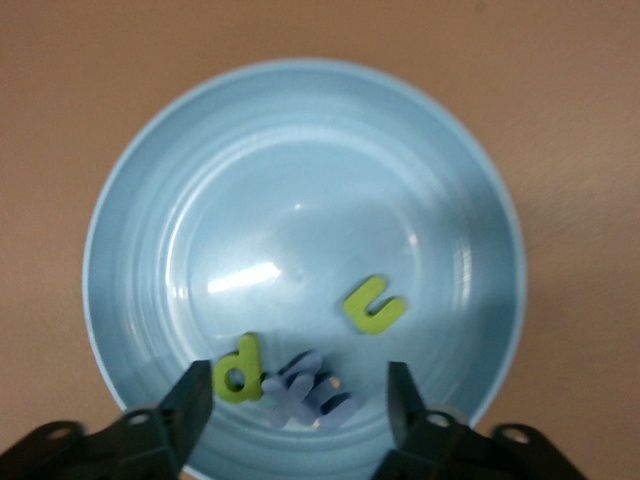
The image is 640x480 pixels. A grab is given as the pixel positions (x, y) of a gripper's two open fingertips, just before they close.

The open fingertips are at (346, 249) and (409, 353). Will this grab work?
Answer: Yes

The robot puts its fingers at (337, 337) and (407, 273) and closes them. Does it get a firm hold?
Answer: Yes

